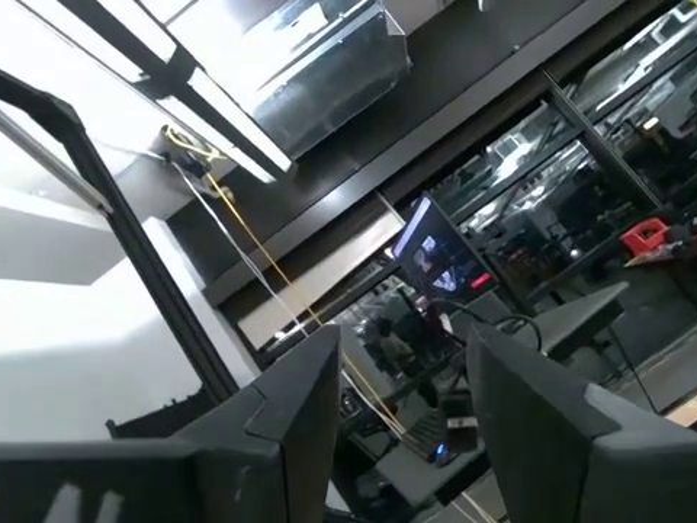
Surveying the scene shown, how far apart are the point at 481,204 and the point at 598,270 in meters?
0.83

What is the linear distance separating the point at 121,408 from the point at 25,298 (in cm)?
76.3

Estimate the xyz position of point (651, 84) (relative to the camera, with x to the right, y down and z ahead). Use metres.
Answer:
(1.842, -1.074, 2.774)

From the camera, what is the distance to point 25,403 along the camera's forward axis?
2.06 meters

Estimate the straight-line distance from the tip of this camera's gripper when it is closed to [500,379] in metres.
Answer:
0.03

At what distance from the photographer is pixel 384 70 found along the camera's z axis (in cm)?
207.9

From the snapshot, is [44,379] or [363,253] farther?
[363,253]

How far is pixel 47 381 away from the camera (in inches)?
85.97

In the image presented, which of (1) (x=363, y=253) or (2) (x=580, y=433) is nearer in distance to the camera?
(2) (x=580, y=433)

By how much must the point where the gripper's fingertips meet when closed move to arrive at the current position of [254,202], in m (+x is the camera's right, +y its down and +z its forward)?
(-0.533, -0.346, 2.539)

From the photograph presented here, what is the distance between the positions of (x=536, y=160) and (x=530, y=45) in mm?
633

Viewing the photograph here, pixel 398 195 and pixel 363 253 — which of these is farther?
pixel 363 253

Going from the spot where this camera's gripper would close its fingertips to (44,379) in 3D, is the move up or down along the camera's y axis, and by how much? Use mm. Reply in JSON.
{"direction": "down", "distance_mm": 518}

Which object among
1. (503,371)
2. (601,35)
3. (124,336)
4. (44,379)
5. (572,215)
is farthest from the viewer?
(572,215)

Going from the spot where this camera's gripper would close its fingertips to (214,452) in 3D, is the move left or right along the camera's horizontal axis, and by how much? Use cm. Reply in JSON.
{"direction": "left", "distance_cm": 2.6}

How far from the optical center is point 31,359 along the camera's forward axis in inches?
83.97

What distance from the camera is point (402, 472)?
1.26m

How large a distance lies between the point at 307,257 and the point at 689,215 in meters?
2.12

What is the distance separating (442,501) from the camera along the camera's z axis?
1.03 metres

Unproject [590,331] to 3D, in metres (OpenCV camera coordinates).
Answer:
(0.660, 0.192, 1.256)

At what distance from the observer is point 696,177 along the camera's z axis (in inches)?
105.30

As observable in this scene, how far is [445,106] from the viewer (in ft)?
8.20

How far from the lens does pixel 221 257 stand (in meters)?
2.83

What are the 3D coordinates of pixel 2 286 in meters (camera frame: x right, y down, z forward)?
(-1.506, 0.111, 2.093)

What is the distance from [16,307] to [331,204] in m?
1.55

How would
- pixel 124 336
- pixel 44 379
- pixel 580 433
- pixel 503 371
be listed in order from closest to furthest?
pixel 580 433
pixel 503 371
pixel 44 379
pixel 124 336

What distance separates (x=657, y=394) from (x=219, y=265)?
8.656 feet
